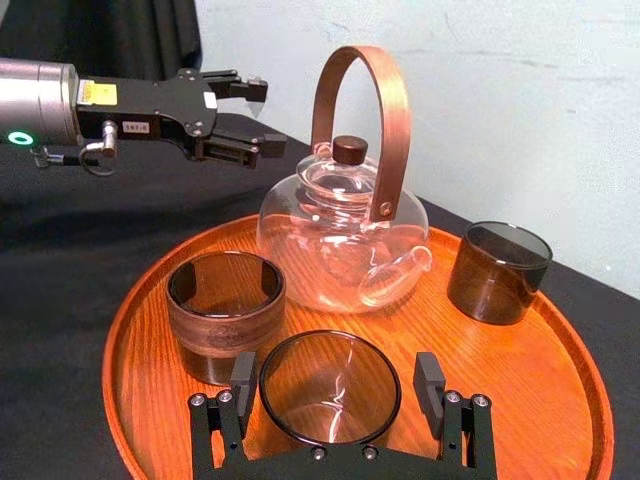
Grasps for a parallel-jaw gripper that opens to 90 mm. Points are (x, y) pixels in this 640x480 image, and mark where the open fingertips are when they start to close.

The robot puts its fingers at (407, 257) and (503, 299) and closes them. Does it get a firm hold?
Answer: No

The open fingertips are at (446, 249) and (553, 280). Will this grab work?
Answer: Yes

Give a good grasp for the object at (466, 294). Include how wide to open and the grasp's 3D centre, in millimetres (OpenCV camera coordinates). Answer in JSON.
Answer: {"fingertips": [[444, 254], [553, 291]], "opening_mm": 87, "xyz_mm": [143, 21, 322]}

